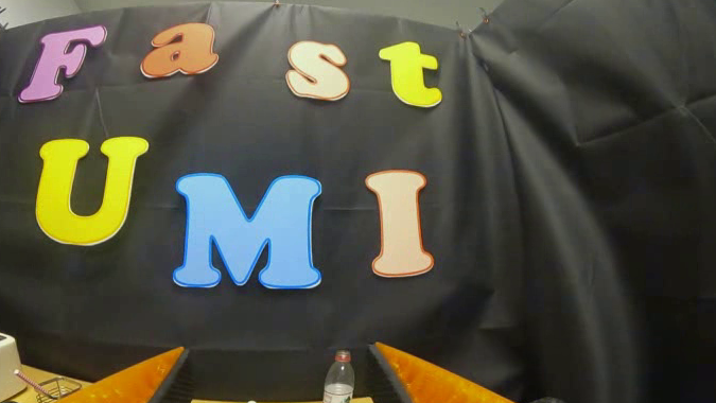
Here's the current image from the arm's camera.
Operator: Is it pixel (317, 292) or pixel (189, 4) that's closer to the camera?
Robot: pixel (317, 292)
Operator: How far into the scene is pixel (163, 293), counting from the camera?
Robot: 0.671 m
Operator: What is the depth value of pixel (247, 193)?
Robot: 0.785 m
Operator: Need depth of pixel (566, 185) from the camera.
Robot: 0.814 m
